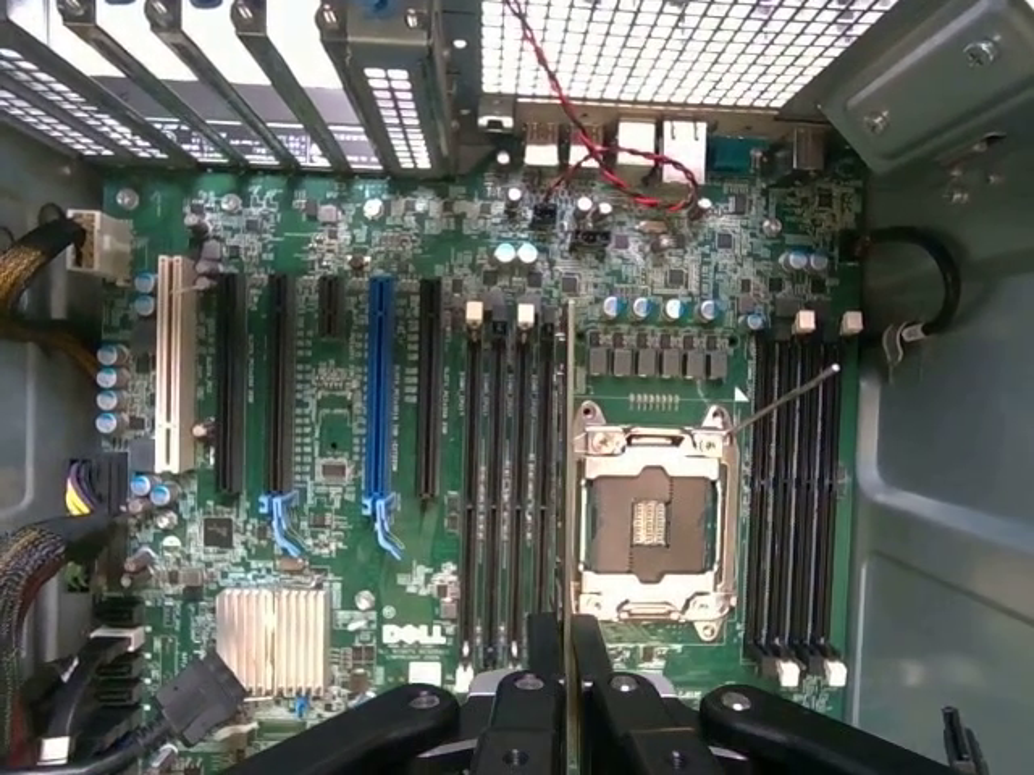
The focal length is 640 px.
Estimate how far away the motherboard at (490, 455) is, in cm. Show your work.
Real span ≈ 30.9 cm
Edge pixels: (135, 475), (853, 436)
Apparent span = sqrt((853 - 135)^2 + (475 - 436)^2) = 719 px
Depth = focal length * real span / apparent span = 640 * 30.9 / 719 = 27.5 cm
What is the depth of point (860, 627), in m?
0.277
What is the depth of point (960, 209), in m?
0.222
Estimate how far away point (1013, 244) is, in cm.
19.9
